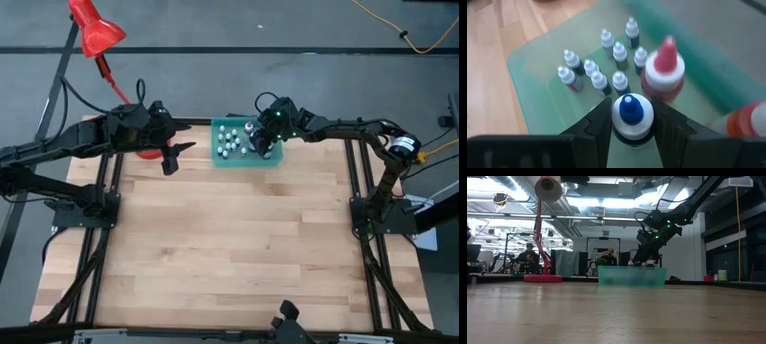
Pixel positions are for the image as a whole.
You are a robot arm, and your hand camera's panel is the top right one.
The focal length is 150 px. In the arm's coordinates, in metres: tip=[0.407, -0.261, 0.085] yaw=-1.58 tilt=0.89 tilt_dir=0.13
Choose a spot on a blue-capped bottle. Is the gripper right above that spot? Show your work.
Blue-capped bottle: pixel (630, 116)
Going straight down, the gripper lands at: (630, 109)
Offset right in the image ~ 0.001 m
Offset up in the image ~ -0.013 m
Image right, in the arm's axes = (cos(yaw), sin(yaw)) = (cos(-1.58), sin(-1.58)) = (-0.009, -1.000)
Image up, in the arm's axes = (-sin(yaw), cos(yaw)) = (1.000, -0.009)
Move = offset right * image right + offset up * image up = 0.001 * (-0.009, -1.000) + (-0.013) * (1.000, -0.009) = (-0.013, -0.001) m
Target = tip + move = (0.407, -0.261) + (-0.013, -0.001) = (0.394, -0.262) m
Length of the move = sqrt((-0.013)**2 + (-0.001)**2) = 0.013 m
Lined up (within 0.02 m)? 0.013 < 0.02, so yes
